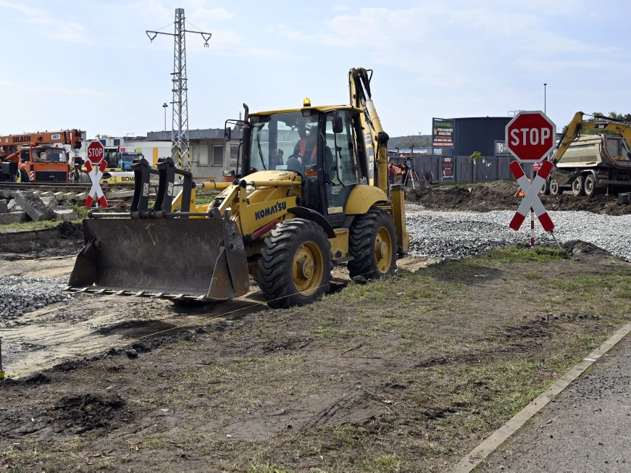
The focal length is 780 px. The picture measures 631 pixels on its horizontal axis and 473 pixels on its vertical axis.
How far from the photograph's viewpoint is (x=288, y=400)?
5543mm

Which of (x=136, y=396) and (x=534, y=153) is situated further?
(x=534, y=153)

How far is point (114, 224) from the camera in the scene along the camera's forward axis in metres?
9.46

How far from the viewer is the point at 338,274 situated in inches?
490

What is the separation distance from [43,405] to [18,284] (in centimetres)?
573

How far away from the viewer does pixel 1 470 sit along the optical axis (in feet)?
14.1

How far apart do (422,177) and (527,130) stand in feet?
128

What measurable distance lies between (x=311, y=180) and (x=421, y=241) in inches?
212

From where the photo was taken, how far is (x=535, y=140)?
13097 millimetres

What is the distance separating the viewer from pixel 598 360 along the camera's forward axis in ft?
21.9

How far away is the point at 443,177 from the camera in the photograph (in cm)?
5776

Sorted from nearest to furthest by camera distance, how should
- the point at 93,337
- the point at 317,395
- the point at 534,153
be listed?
1. the point at 317,395
2. the point at 93,337
3. the point at 534,153

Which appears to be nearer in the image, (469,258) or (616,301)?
(616,301)

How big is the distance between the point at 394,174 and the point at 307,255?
2757cm

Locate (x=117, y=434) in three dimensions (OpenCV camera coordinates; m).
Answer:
(-1.24, 1.25, 4.90)

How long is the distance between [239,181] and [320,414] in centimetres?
495

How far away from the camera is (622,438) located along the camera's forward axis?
4.82 metres

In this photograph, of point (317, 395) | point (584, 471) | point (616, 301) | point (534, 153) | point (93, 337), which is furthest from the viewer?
point (534, 153)

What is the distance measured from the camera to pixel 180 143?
3188cm

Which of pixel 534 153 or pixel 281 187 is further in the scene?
pixel 534 153

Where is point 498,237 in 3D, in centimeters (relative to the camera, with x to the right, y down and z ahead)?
(387, 2, 1633)

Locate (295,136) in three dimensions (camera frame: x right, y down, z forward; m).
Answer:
(-0.28, -1.41, 10.94)

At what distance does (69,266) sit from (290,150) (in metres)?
5.09
